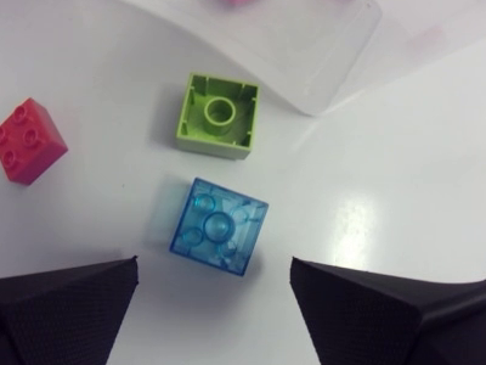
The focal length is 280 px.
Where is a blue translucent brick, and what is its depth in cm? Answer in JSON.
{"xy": [221, 219], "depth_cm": 11.0}
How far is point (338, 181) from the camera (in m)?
0.137
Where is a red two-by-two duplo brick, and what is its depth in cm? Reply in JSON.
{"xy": [27, 139], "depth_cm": 10.8}
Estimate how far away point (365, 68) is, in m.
0.145
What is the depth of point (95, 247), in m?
0.126
